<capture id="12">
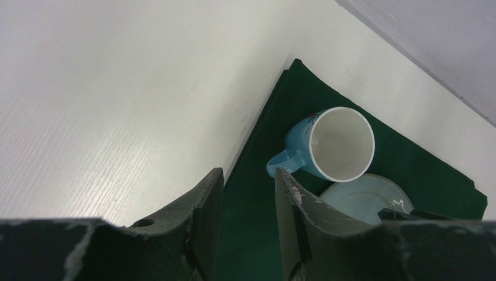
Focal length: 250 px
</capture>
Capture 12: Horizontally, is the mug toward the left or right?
right

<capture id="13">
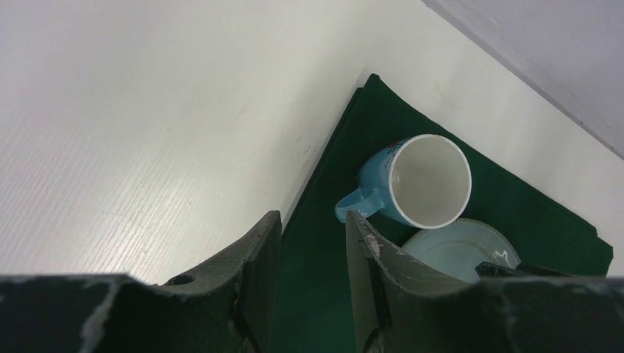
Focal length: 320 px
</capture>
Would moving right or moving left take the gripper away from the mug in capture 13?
left

